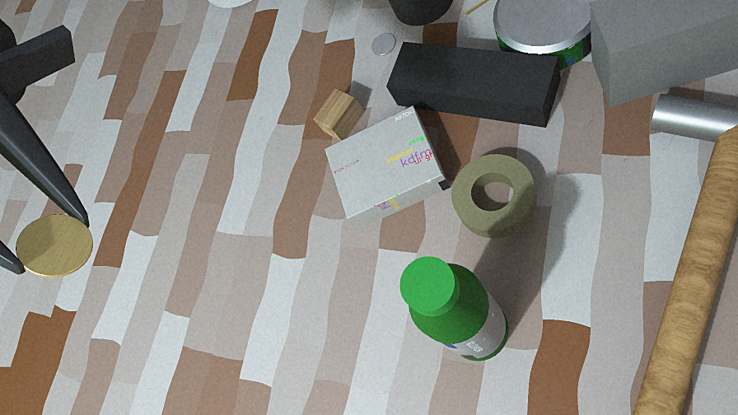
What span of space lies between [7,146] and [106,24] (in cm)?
56.6

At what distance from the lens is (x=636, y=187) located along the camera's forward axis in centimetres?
42.8

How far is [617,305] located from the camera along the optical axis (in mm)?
405

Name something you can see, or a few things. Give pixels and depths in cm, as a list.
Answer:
- block (476, 82): 47.0 cm
- coin (54, 245): 21.8 cm

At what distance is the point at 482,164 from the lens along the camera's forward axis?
0.457 meters

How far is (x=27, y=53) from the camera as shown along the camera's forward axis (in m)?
0.245

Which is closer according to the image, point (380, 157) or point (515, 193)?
point (515, 193)

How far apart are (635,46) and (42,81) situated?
2.209 feet

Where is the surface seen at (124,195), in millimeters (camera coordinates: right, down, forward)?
(-253, -12, 607)

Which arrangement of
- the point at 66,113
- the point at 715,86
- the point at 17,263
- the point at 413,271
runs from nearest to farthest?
1. the point at 17,263
2. the point at 413,271
3. the point at 715,86
4. the point at 66,113

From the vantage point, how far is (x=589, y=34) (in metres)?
0.454

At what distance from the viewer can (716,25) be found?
15.06 inches

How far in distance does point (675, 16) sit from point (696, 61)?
1.86 inches

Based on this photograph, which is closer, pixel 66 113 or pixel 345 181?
pixel 345 181

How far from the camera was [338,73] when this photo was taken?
1.852 ft

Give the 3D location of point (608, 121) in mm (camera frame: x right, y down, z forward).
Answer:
(185, -67, 453)

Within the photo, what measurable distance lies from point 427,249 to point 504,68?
6.15 inches

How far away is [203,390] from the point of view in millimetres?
494
